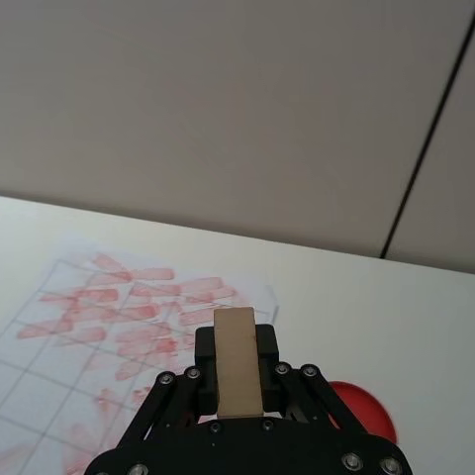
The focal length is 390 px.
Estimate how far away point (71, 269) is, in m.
0.34
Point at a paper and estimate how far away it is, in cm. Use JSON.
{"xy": [96, 336], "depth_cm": 30.2}
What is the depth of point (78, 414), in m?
0.26
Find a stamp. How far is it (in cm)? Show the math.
Location: (236, 361)
Opposite edges: (215, 363), (257, 361)
Size in pixels = √((257 − 215)² + (363 − 361)²) = 42 px
Actual size ≈ 1.6 cm
Depth = focal length × actual size ÷ size in pixels = 390 × 1.6 ÷ 42 = 14.9 cm
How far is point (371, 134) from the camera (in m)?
0.28
